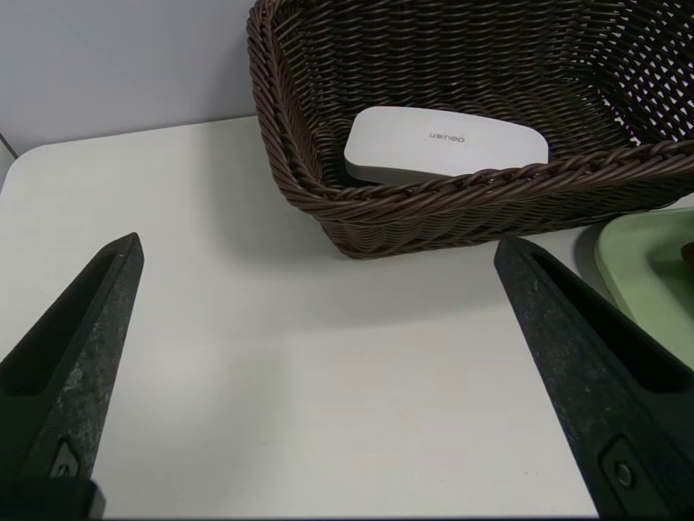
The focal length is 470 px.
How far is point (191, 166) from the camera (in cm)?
38.7
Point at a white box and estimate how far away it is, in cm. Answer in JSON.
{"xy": [442, 144], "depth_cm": 30.8}
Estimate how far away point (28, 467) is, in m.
0.064
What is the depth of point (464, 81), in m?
0.372
